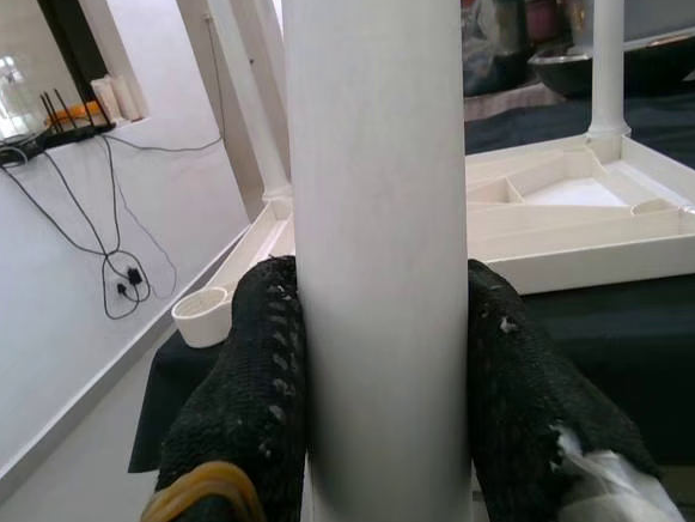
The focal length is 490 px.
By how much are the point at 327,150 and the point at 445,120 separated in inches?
0.73

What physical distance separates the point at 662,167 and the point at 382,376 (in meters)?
0.509

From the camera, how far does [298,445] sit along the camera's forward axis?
64 millimetres

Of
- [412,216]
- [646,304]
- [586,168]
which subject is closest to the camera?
[412,216]

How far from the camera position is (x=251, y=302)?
77mm

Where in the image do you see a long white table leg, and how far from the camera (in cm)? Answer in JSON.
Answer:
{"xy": [376, 213], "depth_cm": 7.1}

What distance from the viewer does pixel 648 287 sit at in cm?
34.4

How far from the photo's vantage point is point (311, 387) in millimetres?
78

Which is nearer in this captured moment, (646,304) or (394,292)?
(394,292)

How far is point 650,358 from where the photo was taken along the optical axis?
295mm

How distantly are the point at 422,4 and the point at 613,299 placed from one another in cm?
32.9

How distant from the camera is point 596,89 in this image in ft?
1.861

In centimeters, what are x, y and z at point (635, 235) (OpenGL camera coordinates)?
(21.6, 1.9, -37.0)

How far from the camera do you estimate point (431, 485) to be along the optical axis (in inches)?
3.01

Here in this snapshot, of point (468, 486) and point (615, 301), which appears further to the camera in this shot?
point (615, 301)

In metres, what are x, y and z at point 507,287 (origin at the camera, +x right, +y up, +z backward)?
(0.027, -0.005, -0.084)

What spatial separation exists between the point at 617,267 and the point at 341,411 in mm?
335

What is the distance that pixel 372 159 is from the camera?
0.232ft
